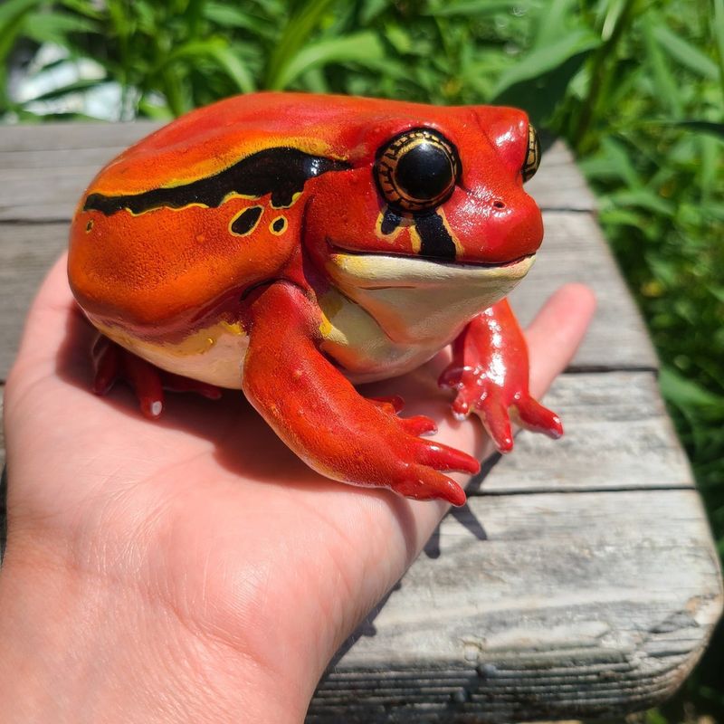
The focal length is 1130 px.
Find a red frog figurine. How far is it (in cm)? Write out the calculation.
Position in the image: (321, 271)
Opposite edges: (71, 234), (506, 303)
Span in pixels = sqrt((506 - 71)^2 + (303 - 234)^2) = 440 px
Physical span ≈ 9.5 cm
Depth = focal length * physical span / span in pixels = 1130 * 9.5 / 440 = 24.4 cm
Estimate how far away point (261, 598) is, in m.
0.234
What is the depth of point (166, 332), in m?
0.255
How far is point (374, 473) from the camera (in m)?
0.244
